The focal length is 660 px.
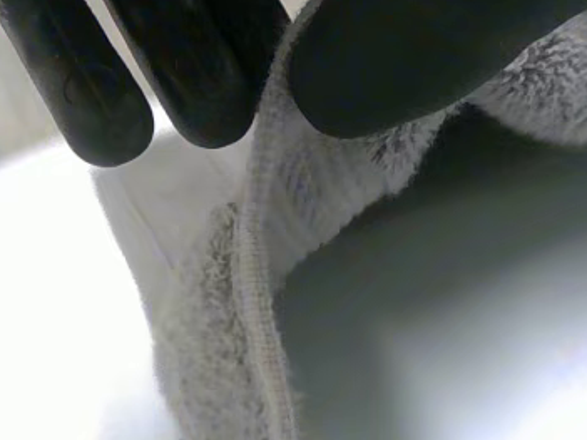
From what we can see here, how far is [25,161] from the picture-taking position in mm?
622

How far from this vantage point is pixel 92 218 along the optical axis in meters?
0.467

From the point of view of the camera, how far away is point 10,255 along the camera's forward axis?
45.8cm

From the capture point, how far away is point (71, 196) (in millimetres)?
521
